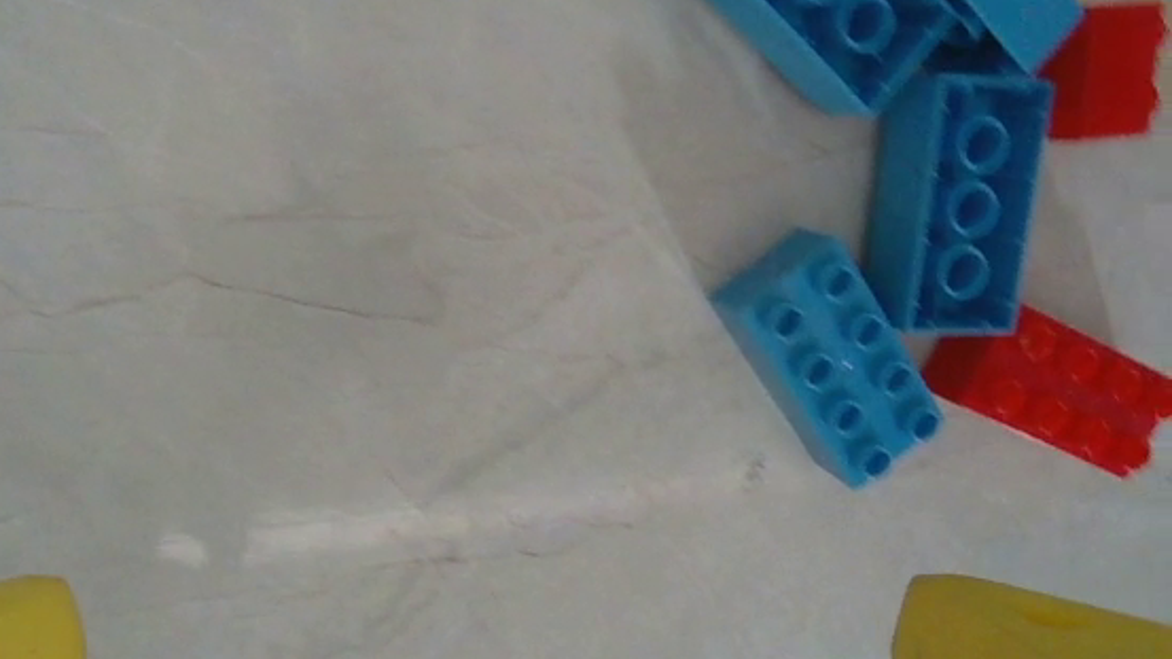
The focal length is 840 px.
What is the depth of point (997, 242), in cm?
21.1
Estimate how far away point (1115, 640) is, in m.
0.072
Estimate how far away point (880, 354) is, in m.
0.213
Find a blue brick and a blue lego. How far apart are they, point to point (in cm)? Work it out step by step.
Blue brick: at (802, 314), depth ≈ 20.3 cm
Blue lego: at (963, 134), depth ≈ 20.1 cm
Offset in the image plane ≈ 5.9 cm
Depth offset = 20.3 - 20.1 = 0.2 cm
Distance = √(offset in the image plane² + depth offset²) = √(5.9² + 0.2²) = 5.9 cm
